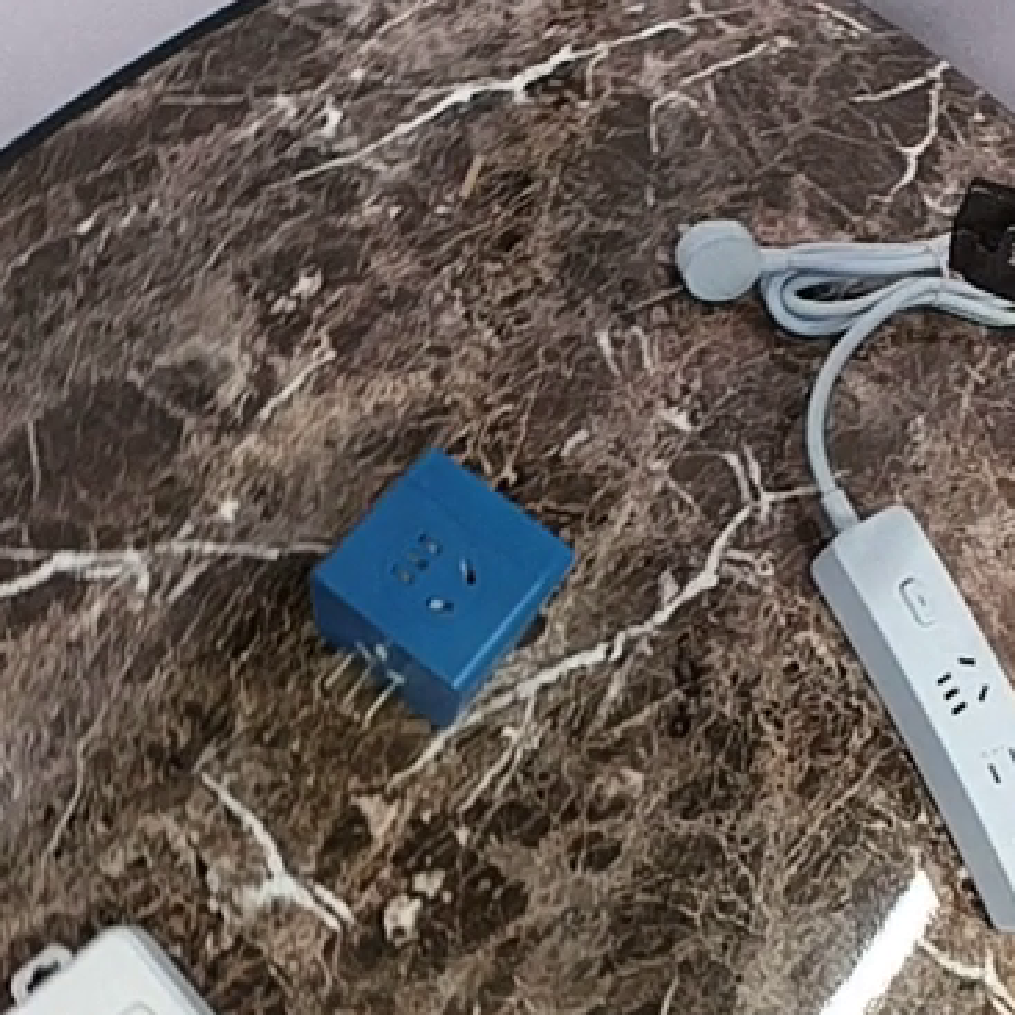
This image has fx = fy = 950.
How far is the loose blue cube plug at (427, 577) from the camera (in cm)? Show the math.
Real size ≈ 6.0 cm
Edge pixels: (357, 520), (512, 645)
Apparent size = √((512 - 357)² + (645 - 520)²) = 199 px
Distance = focal length · real size / apparent size = 950 · 6.0 / 199 = 28.6 cm
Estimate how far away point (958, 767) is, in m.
0.308
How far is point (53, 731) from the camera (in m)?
0.323
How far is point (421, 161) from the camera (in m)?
0.406
